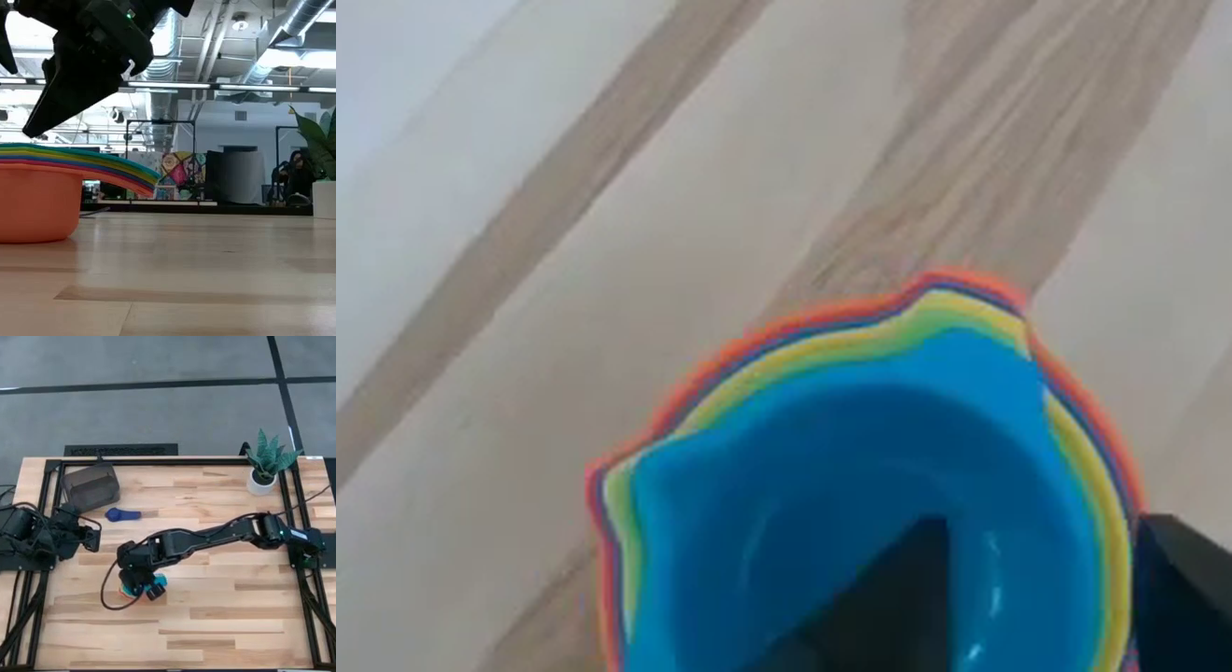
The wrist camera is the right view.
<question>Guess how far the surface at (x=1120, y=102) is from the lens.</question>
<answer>That's 21.4 centimeters.</answer>
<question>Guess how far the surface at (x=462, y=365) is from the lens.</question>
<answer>That's 20.0 centimeters.</answer>
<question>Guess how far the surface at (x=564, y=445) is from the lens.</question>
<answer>That's 19.5 centimeters.</answer>
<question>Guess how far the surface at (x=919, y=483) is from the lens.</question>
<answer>That's 12.4 centimeters.</answer>
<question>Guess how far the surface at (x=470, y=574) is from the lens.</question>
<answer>That's 18.8 centimeters.</answer>
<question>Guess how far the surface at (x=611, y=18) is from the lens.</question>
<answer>That's 22.3 centimeters.</answer>
